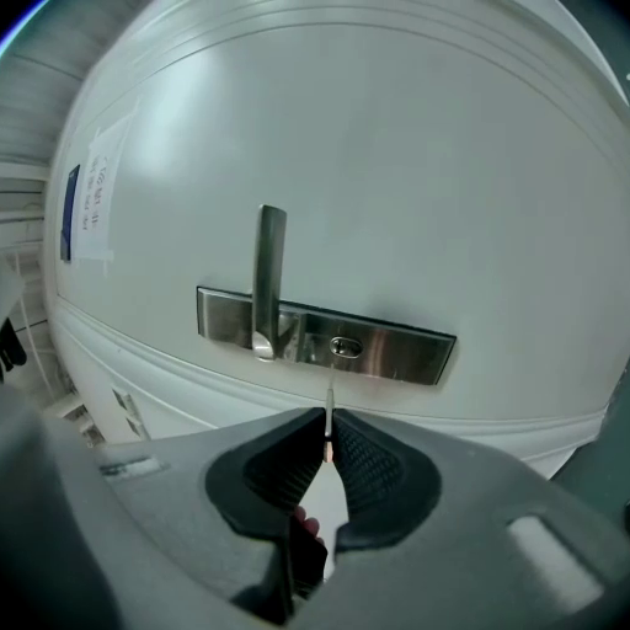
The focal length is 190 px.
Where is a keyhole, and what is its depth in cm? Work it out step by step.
Pixel: (345, 347)
Edge pixels: (329, 344), (362, 350)
Apparent size = √((362 − 329)² + (350 − 344)²) = 34 px
True size ≈ 3.6 cm
Depth = focal length × true size ÷ apparent size = 190 × 3.6 ÷ 34 = 20.1 cm
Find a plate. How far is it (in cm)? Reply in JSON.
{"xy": [409, 356], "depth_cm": 19.3}
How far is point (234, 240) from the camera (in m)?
0.185
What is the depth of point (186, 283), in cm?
20.7
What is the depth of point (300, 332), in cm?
19.6
